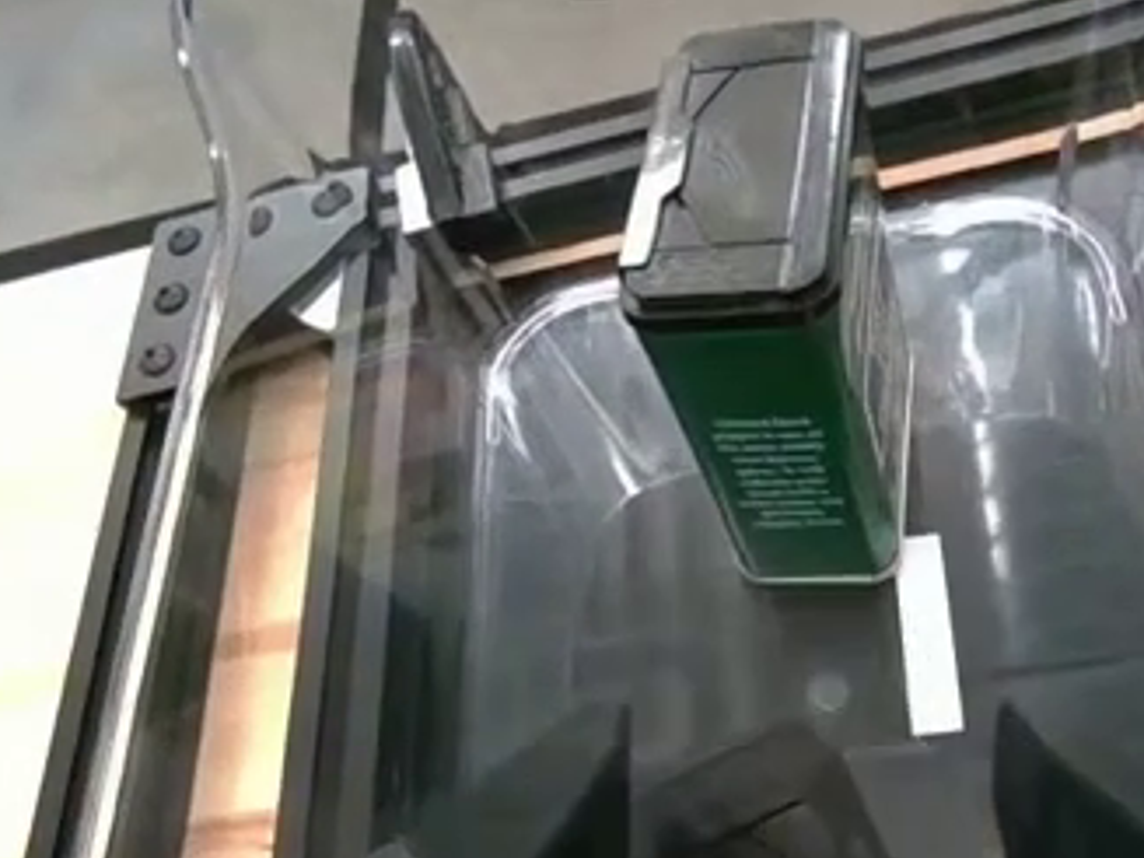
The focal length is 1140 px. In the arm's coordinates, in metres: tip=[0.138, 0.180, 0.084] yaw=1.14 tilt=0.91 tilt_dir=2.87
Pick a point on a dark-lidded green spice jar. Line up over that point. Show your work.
Dark-lidded green spice jar: pixel (774, 327)
Spot straight below the gripper: (829, 774)
Gap right in the image ≈ -0.005 m
Gap up in the image ≈ 0.068 m
Image right, in the arm's axes = (cos(yaw), sin(yaw)) = (cos(1.14), sin(1.14)) = (0.418, 0.909)
Image up, in the arm's axes = (-sin(yaw), cos(yaw)) = (-0.909, 0.418)
Move = gap right * image right + gap up * image up = -0.005 * (0.418, 0.909) + 0.068 * (-0.909, 0.418) = (-0.064, 0.024) m
New position = tip + move = (0.138, 0.180) + (-0.064, 0.024) = (0.074, 0.204) m
Length of the move = sqrt((-0.064)^2 + 0.024^2) = 0.068 m
Lined up already (within 0.02 m)? 0.068 >= 0.02, so no
